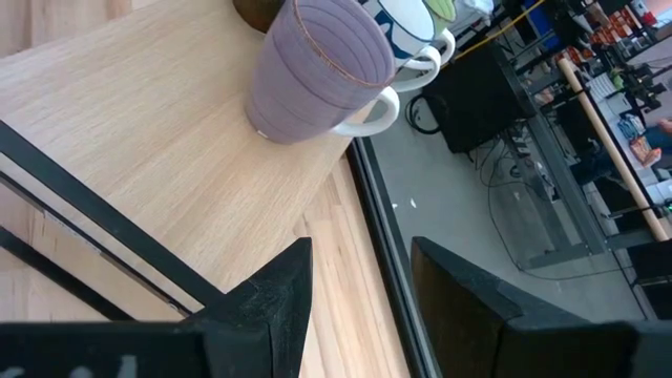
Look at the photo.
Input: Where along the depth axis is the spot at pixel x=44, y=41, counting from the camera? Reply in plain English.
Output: Looks like 348mm.
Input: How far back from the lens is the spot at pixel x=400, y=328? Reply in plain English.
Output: Roughly 479mm.
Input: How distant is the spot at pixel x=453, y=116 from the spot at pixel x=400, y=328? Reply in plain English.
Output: Approximately 2264mm.
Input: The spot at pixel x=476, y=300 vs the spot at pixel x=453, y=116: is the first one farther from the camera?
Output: No
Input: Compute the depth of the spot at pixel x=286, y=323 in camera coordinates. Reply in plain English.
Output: The camera is 68mm from the spot at pixel x=286, y=323.
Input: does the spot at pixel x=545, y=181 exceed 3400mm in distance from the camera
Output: No
